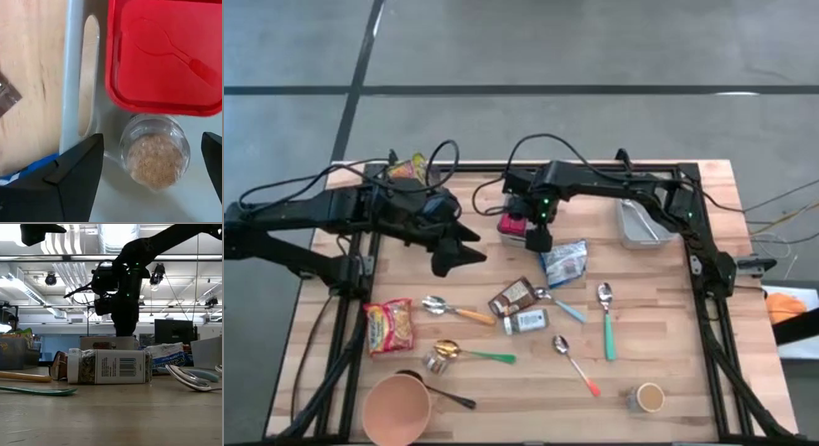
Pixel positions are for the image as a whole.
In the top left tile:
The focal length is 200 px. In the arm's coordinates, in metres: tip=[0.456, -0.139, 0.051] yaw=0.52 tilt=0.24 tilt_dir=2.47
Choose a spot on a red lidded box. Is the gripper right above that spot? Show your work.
Red lidded box: pixel (173, 52)
Going straight down, the gripper lands at: (157, 143)
Gap right in the picture: about 0.005 m
Gap up in the picture: about 0.043 m
Picture right, in the arm's axes = (cos(yaw), sin(yaw)) = (cos(0.52), sin(0.52)) = (0.868, 0.497)
Picture up, in the arm's axes = (-sin(yaw), cos(yaw)) = (-0.497, 0.868)
Move = gap right * picture right + gap up * picture up = 0.005 * (0.868, 0.497) + 0.043 * (-0.497, 0.868) = (-0.017, 0.040) m
Goal = tip + move = (0.456, -0.139) + (-0.017, 0.040) = (0.439, -0.099) m
Distance to move = sqrt((-0.017)^2 + 0.040^2) = 0.043 m
Lined up (within 0.02 m)? 0.043 >= 0.02, so no
